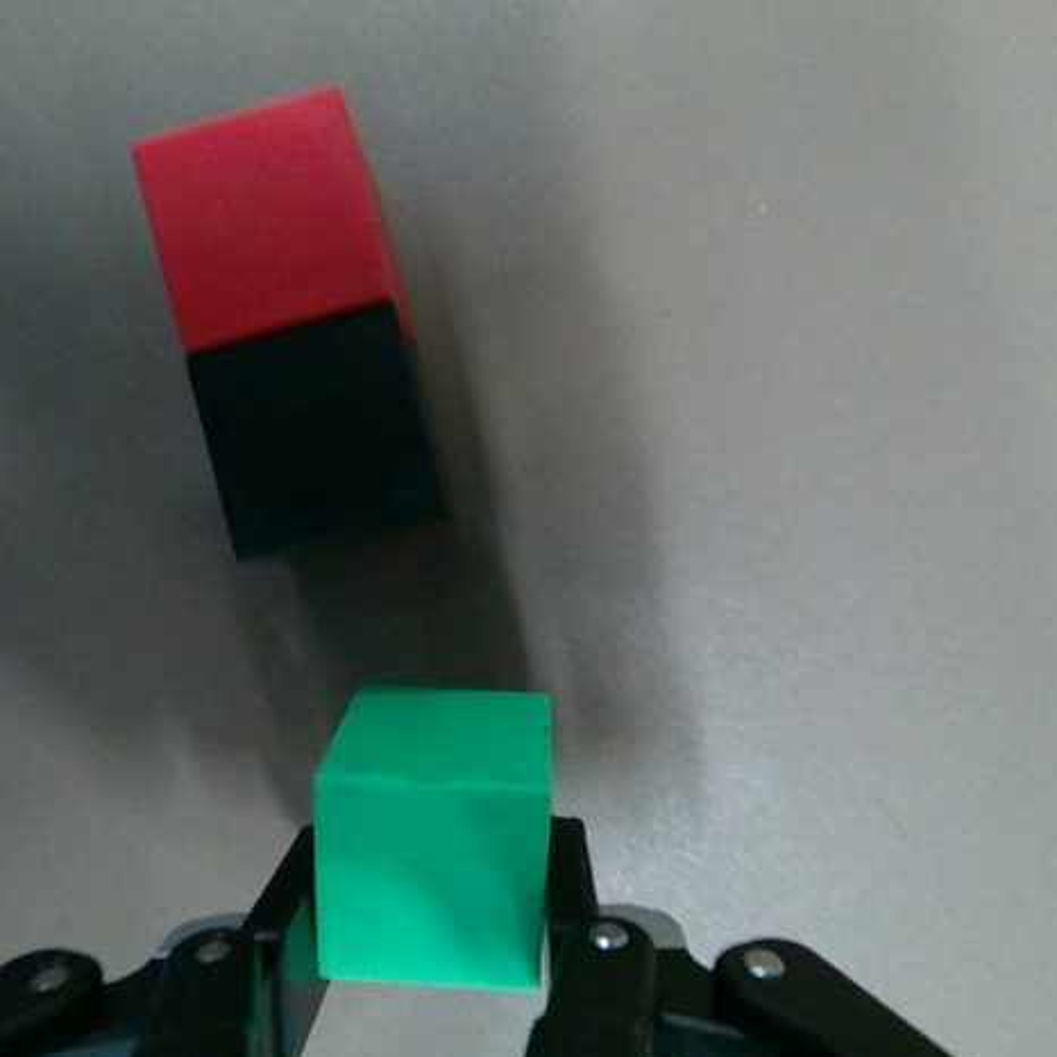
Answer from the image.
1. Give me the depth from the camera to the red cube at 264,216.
About 134mm.
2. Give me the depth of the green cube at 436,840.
About 127mm.
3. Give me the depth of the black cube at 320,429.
About 135mm.
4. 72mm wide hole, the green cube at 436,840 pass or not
Yep.
